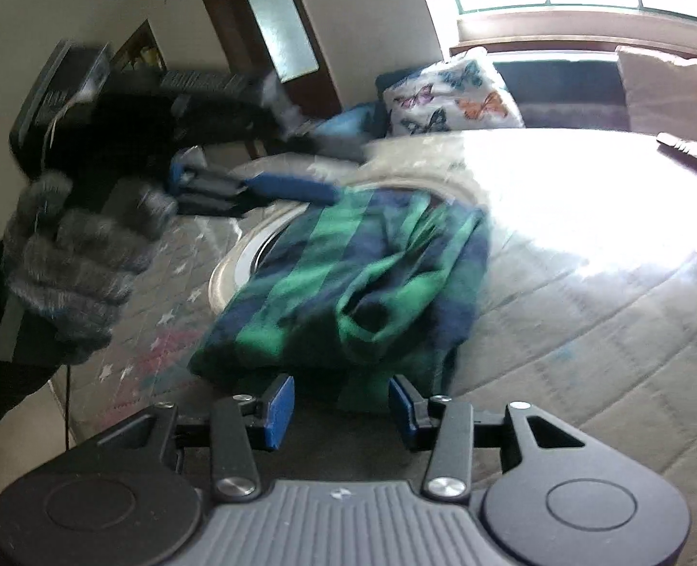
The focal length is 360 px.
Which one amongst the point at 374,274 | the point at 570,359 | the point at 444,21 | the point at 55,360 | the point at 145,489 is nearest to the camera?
the point at 145,489

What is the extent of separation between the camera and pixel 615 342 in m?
0.180

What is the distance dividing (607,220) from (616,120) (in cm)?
163.5

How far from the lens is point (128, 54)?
9.214ft

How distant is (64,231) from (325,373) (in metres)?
0.169

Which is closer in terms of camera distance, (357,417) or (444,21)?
(357,417)

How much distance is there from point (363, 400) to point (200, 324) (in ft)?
0.736

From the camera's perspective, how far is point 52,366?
0.139 meters

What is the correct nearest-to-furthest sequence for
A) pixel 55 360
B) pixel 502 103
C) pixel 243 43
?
1. pixel 55 360
2. pixel 502 103
3. pixel 243 43

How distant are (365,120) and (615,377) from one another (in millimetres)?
1922

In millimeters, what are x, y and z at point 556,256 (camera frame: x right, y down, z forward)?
(174, -23, 262)

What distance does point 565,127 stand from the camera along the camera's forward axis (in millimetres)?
1446

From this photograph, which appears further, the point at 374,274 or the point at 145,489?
the point at 374,274

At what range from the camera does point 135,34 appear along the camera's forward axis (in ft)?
8.363

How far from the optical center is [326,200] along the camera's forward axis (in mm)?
206

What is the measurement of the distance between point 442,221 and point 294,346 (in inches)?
5.79

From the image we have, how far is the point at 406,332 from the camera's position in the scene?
204 mm

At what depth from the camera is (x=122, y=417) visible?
0.265 metres

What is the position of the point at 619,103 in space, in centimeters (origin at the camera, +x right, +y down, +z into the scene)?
(132.6, -89.1, 120.2)

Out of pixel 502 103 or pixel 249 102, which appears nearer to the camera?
pixel 249 102

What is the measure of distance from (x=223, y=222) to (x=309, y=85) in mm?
2372

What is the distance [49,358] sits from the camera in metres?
0.133

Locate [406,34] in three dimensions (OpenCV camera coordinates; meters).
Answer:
(0.351, -1.476, 1.727)
